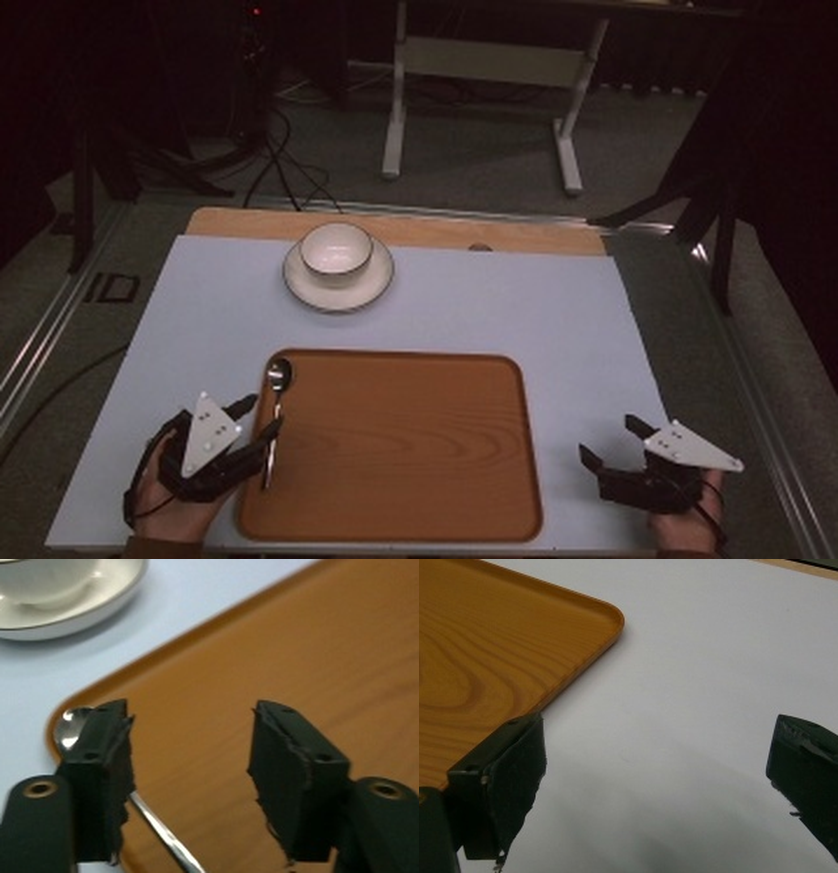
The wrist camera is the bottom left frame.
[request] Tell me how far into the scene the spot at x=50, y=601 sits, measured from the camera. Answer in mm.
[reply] 309 millimeters
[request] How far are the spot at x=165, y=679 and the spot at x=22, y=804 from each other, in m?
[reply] 0.205 meters
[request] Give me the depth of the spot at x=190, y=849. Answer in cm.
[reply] 17.9 centimeters
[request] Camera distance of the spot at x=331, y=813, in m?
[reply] 0.081 meters
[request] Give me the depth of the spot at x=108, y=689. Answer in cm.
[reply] 25.3 centimeters
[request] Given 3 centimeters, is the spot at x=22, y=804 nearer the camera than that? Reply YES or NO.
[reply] NO
